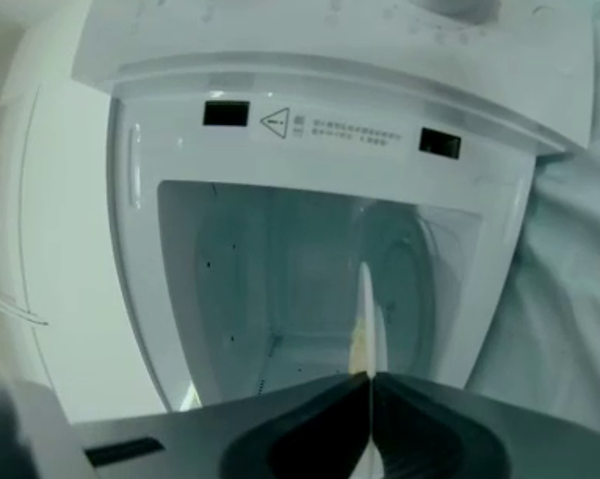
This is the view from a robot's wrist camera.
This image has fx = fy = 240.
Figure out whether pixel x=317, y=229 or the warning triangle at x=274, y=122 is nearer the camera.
the warning triangle at x=274, y=122

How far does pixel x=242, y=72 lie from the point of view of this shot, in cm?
~9 centimetres

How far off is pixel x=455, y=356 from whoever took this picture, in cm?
~13 centimetres

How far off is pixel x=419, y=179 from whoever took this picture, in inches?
~4 inches

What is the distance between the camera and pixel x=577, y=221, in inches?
~3 inches

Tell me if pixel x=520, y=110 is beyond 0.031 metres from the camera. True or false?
true

